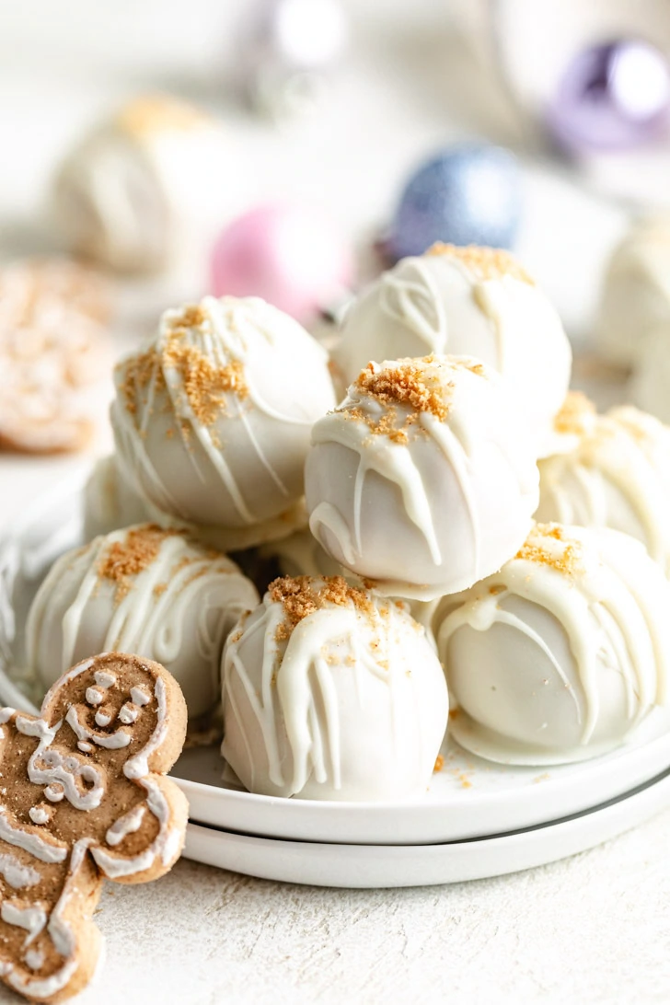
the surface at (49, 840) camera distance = 23.6 cm.
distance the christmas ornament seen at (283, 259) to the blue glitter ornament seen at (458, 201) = 4.4 cm.
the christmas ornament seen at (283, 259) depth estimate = 39.9 cm.
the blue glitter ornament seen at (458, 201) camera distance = 41.1 cm.
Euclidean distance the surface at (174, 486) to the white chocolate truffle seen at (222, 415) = 1.3 cm.
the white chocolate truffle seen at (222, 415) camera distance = 26.3 cm.
